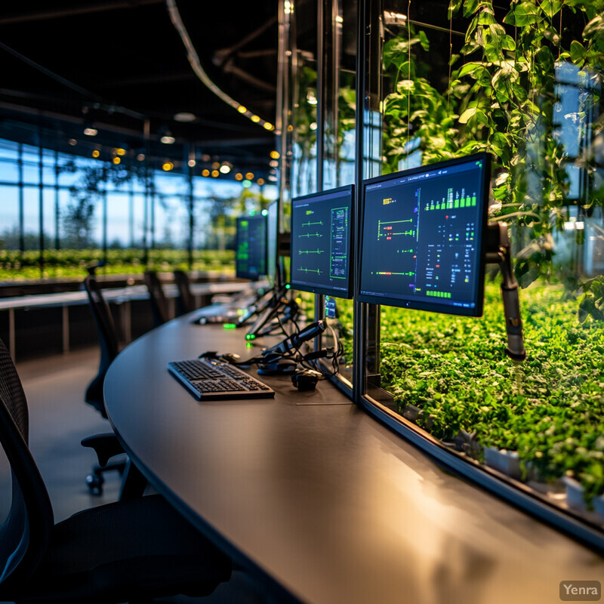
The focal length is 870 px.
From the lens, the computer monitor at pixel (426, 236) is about 2.0 metres away.
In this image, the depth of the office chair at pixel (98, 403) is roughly 3.4 metres.
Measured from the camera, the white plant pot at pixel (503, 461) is 1.7 metres away.
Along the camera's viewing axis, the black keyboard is 2.6 metres out.
